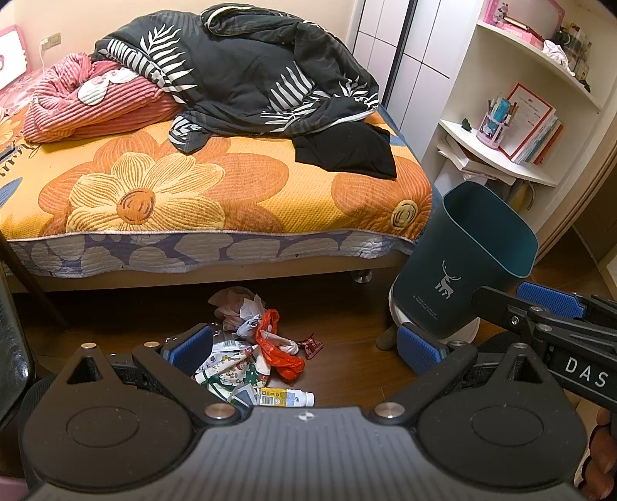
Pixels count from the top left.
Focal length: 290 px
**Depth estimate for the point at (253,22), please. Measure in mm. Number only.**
538

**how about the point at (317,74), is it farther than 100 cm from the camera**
no

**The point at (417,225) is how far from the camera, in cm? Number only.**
62.9

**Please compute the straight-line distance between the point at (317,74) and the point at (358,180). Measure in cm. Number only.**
31.5

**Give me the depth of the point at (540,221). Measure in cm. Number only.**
97.9

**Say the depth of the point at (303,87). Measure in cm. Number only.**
63.2

